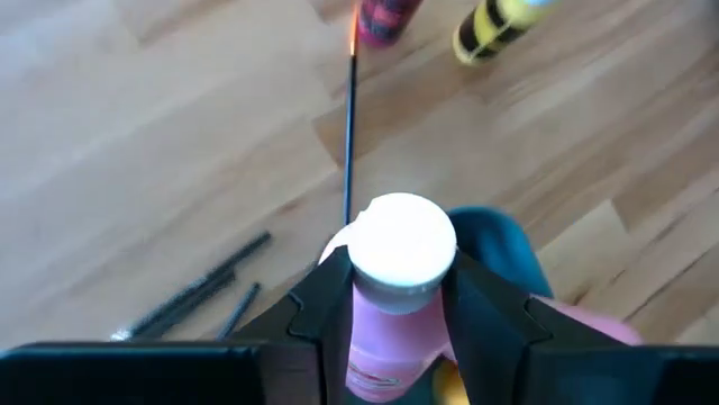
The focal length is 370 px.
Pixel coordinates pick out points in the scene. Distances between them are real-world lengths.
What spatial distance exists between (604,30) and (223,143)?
0.312m

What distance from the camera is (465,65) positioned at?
0.890ft

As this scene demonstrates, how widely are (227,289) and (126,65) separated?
0.517ft

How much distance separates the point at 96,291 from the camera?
0.225 m

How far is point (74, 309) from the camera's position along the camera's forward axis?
0.223m

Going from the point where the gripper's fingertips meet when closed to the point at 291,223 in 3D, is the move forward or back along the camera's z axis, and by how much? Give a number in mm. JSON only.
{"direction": "forward", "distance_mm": 138}

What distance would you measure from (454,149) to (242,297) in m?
0.182

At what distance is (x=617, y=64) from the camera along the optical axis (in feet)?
0.969

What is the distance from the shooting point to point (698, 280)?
0.306m

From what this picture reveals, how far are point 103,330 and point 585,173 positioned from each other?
0.362 meters

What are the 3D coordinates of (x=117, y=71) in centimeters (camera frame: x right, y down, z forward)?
(-15.5, -8.5, 22.9)

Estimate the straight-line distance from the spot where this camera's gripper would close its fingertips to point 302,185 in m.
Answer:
0.152

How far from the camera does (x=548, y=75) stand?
0.931ft

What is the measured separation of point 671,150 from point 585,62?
107mm

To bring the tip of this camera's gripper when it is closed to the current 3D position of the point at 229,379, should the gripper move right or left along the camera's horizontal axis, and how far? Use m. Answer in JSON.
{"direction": "left", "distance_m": 0.023}

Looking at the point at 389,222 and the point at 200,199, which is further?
the point at 200,199

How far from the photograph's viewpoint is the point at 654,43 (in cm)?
30.2

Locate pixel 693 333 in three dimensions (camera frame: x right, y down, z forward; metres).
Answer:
(0.280, 0.108, 0.304)

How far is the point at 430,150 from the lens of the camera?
10.46 inches

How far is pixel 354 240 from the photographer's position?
0.093 m

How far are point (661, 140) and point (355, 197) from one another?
0.868ft

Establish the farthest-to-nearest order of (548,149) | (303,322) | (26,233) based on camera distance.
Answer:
(548,149) > (26,233) > (303,322)

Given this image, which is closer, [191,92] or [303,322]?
[303,322]

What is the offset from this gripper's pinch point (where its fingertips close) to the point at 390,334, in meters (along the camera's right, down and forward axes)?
(-0.001, 0.021, 0.002)

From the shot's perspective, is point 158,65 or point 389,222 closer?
point 389,222

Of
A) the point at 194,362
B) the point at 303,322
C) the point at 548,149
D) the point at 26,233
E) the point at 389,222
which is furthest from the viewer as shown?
the point at 548,149

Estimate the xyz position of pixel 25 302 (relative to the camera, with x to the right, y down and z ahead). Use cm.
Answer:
(-20.4, 5.9, 21.8)
